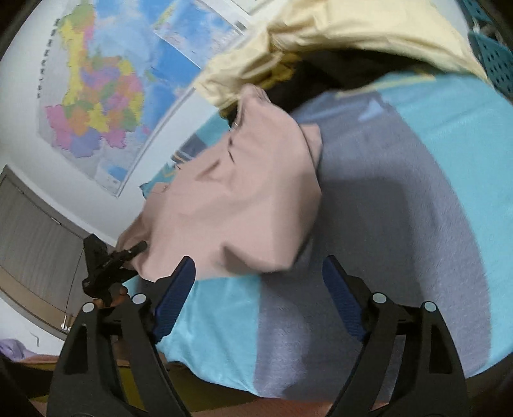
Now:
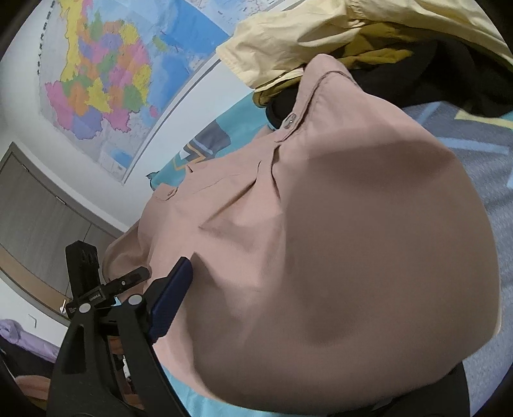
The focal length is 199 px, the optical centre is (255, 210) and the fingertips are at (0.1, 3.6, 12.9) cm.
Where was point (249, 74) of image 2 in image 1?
[214, 98]
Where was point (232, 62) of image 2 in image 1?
[203, 91]
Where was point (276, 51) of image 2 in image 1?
[228, 83]
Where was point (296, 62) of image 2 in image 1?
[241, 87]
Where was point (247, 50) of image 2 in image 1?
[211, 84]
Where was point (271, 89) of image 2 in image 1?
[229, 107]
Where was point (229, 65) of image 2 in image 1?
[201, 93]
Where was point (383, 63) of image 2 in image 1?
[288, 79]
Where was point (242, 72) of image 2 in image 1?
[209, 97]
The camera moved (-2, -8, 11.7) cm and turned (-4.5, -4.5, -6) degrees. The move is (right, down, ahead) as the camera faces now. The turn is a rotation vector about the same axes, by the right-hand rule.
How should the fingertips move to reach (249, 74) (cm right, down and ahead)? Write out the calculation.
Match in image 1: (214, 98)
Lens distortion: too large to triangulate
Estimated depth: about 17.0 cm
Right of the camera: about -0.7 cm
Down from the camera: about -14.0 cm
From the fingertips = (right, down, depth) - fingertips = (-0.7, -14.0, 17.0) - (0.1, 3.6, 12.9) = (-0.8, -17.6, 4.1) cm
Would closing now pinch that exact spot? no
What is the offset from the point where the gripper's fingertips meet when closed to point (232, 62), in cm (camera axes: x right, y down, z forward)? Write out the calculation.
Match in image 1: (203, 91)
Lens distortion: too large to triangulate
Estimated depth: about 16.7 cm
Right of the camera: about -2.5 cm
Down from the camera: about -15.7 cm
From the fingertips = (right, down, depth) - fingertips = (-2.5, -15.7, 16.7) - (0.1, 3.6, 12.9) = (-2.6, -19.3, 3.8) cm
Would closing now pinch that exact spot? no
